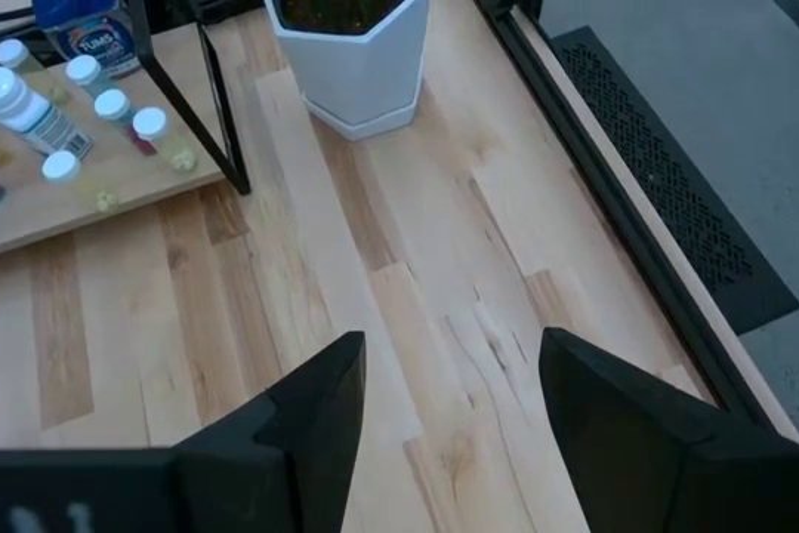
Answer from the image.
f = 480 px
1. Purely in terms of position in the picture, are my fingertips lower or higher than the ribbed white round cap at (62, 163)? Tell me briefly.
In the picture, the fingertips appear lower than the ribbed white round cap at (62, 163).
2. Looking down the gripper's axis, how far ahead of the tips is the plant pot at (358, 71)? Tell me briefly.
13.2 in from the fingertips.
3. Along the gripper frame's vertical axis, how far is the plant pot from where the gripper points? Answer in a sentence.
I'd say 2.8 in up.
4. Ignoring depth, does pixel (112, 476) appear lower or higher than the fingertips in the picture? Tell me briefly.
In the picture, pixel (112, 476) appears lower than the fingertips.
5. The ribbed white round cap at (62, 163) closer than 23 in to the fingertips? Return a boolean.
true
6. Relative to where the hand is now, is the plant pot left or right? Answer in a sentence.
For the plant pot, it's left.
